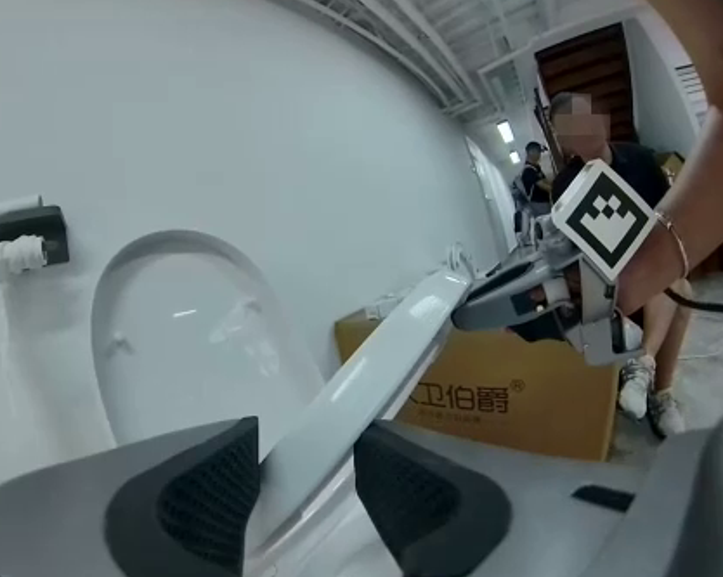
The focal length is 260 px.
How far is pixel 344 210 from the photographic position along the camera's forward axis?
848 millimetres

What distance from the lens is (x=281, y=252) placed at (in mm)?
638

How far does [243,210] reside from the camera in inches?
22.44

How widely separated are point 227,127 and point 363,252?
56.0 centimetres

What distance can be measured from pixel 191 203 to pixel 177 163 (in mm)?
102

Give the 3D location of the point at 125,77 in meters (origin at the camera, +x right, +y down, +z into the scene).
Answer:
(-0.514, -0.511, 0.355)

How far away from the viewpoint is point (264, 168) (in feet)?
2.077

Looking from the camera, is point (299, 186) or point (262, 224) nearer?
point (262, 224)

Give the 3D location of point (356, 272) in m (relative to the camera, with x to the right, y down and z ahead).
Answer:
(-0.016, -0.050, 0.847)

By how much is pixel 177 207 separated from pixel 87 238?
0.191 metres

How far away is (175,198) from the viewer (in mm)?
444

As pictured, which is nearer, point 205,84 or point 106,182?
point 106,182

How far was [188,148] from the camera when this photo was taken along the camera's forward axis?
0.475m

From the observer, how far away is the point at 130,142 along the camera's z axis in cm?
37.2

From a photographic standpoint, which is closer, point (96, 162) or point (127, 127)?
point (96, 162)

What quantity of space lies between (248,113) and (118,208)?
0.461 metres

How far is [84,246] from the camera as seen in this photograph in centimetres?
29.3
